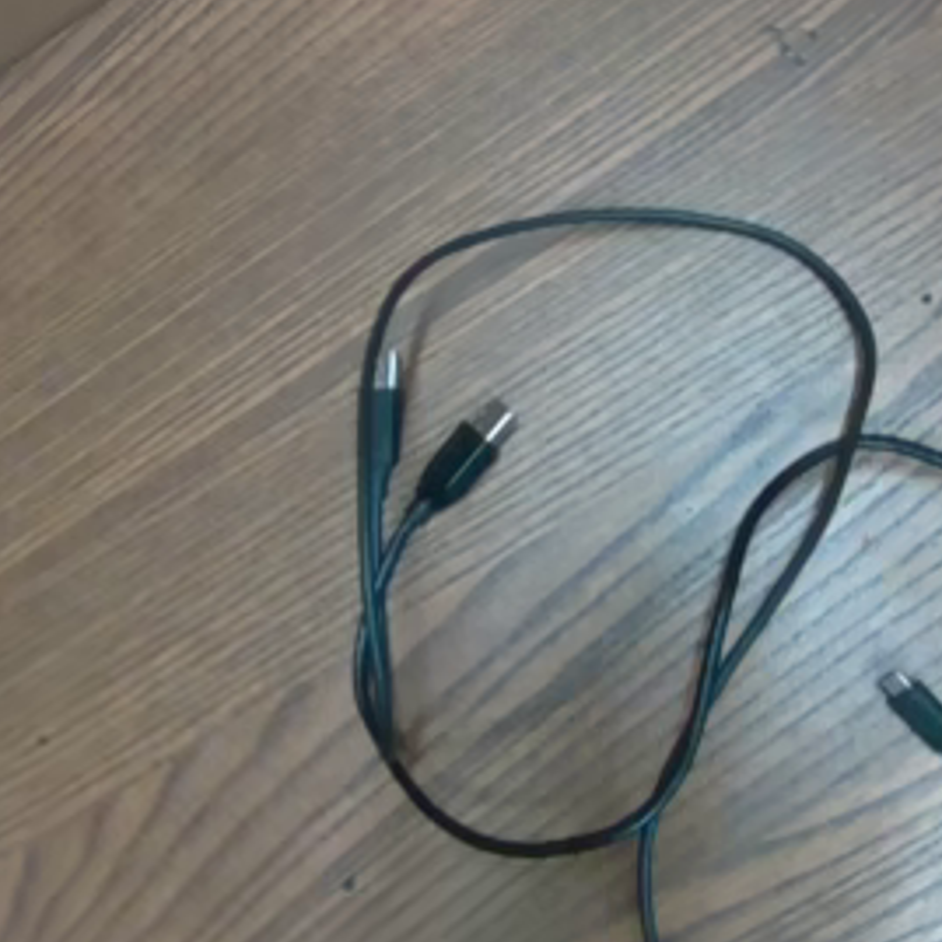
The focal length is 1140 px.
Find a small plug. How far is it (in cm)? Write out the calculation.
Pixel: (463, 456)
Opposite edges: (424, 503), (506, 407)
Apparent size = √((506 − 424)² + (503 − 407)²) = 126 px
Physical size ≈ 4.2 cm
Distance from the camera = focal length × physical size ÷ apparent size = 1140 × 4.2 ÷ 126 = 38.0 cm
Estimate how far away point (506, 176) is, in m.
0.387
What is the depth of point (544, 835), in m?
0.371
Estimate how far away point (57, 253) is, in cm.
41.0
